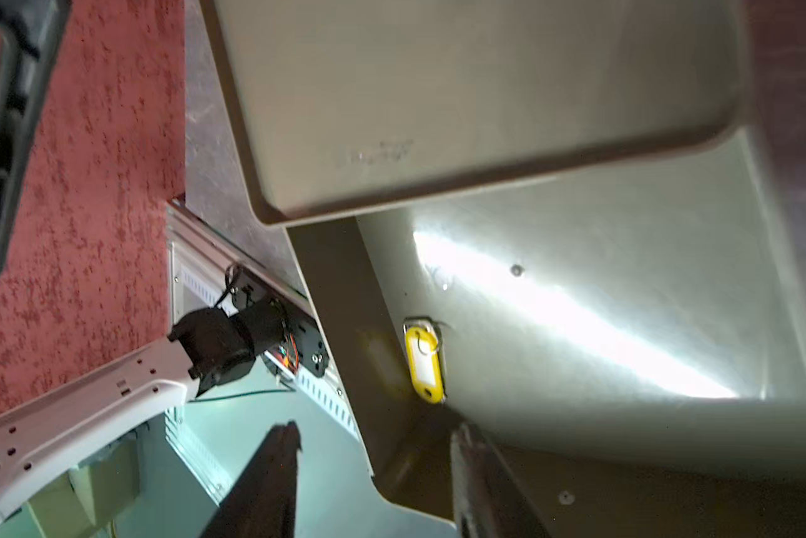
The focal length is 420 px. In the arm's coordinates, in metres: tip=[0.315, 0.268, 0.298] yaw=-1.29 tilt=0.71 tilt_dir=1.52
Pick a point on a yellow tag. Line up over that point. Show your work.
Yellow tag: pixel (423, 345)
Spot straight below the gripper: (555, 268)
Offset right in the image ~ -0.071 m
Offset up in the image ~ -0.065 m
Image right, in the arm's axes = (cos(yaw), sin(yaw)) = (cos(-1.29), sin(-1.29)) = (0.277, -0.961)
Image up, in the arm's axes = (-sin(yaw), cos(yaw)) = (0.961, 0.277)
Move = offset right * image right + offset up * image up = -0.071 * (0.277, -0.961) + (-0.065) * (0.961, 0.277) = (-0.082, 0.050) m
New position = tip + move = (0.315, 0.268) + (-0.082, 0.050) = (0.233, 0.318) m
Length of the move = sqrt((-0.082)**2 + 0.050**2) = 0.096 m
Lined up before moving (within 0.02 m)? 0.096 >= 0.02, so no
